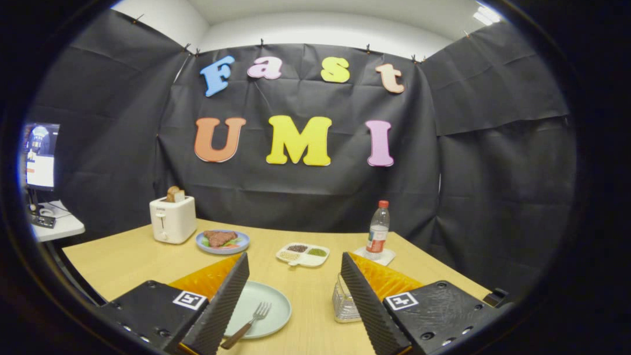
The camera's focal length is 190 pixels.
[INFO] the spot at column 383, row 171 distance to camera: 1.017 m
[INFO] divided white dish position in the image: column 302, row 253
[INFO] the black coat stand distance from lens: Not in frame
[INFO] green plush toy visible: No
[INFO] camera depth of the spot at column 434, row 196: 0.998 m
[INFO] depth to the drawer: Not visible
